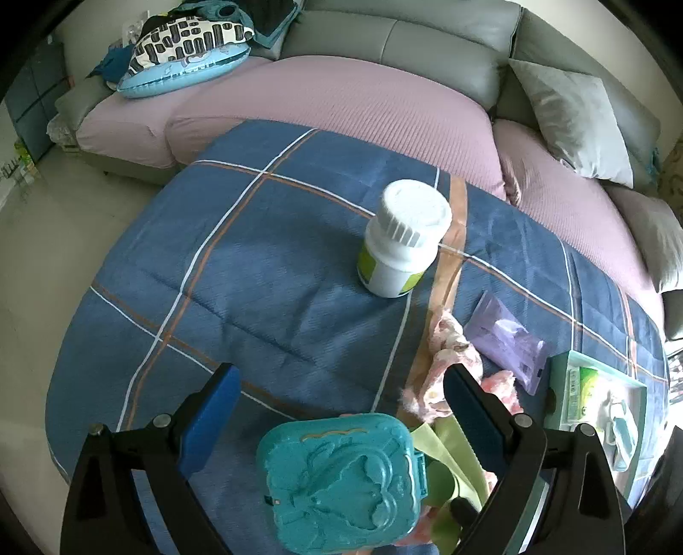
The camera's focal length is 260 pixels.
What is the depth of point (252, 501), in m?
0.15
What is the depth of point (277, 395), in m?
0.19
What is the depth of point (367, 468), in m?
0.10
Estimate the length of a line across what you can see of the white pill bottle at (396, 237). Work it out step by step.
True size ≈ 5.5 cm
Endpoints: (368, 224), (436, 255)
Size in the image = sqrt((436 - 368)^2 + (255 - 224)^2) = 75 px
